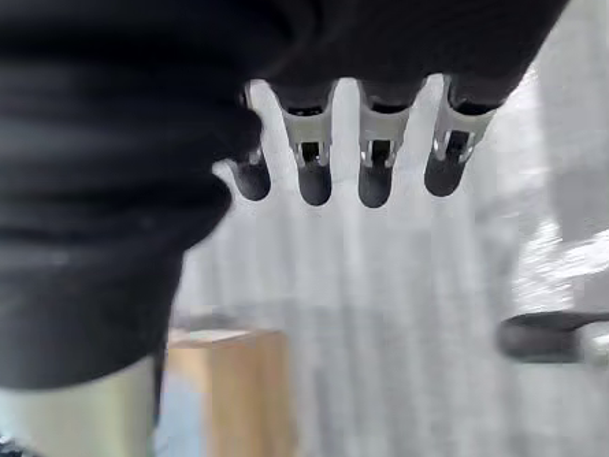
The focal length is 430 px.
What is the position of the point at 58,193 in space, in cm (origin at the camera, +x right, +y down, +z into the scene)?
(-2.9, -0.4, 5.4)

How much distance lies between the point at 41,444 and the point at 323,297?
706mm

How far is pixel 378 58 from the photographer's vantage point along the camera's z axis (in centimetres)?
8.9

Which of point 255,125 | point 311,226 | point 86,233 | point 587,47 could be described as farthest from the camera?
point 311,226

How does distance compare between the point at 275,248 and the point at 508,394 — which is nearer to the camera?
the point at 508,394

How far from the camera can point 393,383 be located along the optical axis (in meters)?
0.701

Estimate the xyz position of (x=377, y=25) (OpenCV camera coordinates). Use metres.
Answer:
(0.013, -0.035, 0.078)

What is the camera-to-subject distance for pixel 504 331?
60.4 centimetres

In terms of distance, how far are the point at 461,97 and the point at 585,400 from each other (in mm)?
615

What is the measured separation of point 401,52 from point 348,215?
658mm

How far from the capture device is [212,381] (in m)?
0.678

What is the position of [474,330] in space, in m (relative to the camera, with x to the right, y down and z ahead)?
(0.255, 0.154, 0.630)

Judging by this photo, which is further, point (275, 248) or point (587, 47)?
point (275, 248)

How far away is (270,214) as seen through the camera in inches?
32.71

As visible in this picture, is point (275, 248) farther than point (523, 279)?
Yes

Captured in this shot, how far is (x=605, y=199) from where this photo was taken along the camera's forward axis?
1.784 feet

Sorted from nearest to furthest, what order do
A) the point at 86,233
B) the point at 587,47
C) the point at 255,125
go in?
the point at 86,233 < the point at 255,125 < the point at 587,47

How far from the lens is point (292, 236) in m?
0.803

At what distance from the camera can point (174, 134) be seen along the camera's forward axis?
5.8 centimetres

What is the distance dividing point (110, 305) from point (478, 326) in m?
0.648

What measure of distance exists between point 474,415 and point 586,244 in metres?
0.298

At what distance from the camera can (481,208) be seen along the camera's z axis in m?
0.623

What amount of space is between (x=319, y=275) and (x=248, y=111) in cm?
70.9
